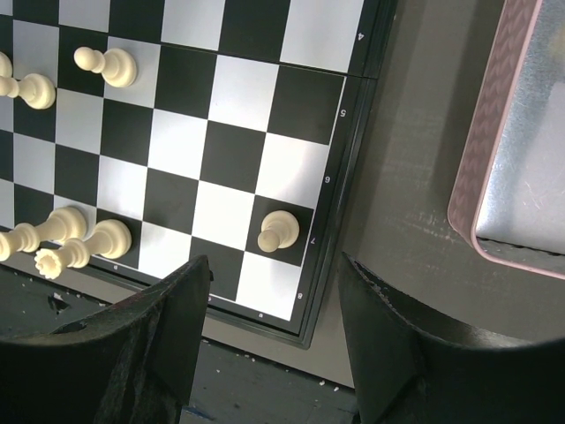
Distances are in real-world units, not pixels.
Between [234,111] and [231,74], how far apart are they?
0.77 inches

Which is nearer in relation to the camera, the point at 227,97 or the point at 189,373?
the point at 189,373

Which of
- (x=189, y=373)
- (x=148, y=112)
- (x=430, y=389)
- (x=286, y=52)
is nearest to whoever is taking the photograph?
(x=430, y=389)

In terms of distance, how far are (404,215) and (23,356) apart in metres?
0.190

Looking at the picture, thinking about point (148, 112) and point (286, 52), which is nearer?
point (286, 52)

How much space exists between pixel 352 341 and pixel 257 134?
12.0 cm

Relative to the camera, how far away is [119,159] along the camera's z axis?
216mm

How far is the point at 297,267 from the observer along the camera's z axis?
0.661ft

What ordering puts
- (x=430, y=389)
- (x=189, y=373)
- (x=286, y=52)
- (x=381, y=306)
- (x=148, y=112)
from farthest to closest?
(x=148, y=112) → (x=286, y=52) → (x=189, y=373) → (x=381, y=306) → (x=430, y=389)

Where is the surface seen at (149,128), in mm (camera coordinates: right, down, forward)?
(-80, -52, 207)

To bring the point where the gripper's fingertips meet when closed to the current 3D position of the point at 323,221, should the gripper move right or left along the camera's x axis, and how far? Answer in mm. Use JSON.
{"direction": "right", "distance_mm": 26}

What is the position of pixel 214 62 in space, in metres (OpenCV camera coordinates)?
(-0.037, -0.084, 0.189)

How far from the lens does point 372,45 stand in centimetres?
16.8

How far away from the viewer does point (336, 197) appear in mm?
187

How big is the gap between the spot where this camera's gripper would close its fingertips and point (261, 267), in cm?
6.0

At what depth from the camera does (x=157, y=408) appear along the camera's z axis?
8.5cm

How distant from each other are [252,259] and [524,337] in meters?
0.164

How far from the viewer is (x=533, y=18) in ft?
0.416

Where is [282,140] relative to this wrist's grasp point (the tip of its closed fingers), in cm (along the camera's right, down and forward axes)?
(0.4, -6.0, 3.9)

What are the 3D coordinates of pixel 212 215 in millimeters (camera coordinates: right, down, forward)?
(-42, 1, 208)

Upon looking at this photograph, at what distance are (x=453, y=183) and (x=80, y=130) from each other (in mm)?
228

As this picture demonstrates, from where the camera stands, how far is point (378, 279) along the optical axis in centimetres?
11.4

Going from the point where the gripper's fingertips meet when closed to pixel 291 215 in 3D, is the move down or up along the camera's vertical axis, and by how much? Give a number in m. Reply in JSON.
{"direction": "up", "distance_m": 0.020}

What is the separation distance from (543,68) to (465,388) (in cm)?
18.0

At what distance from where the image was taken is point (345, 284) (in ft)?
0.439

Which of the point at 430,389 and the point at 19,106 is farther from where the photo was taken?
the point at 19,106

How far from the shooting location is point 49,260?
0.589ft
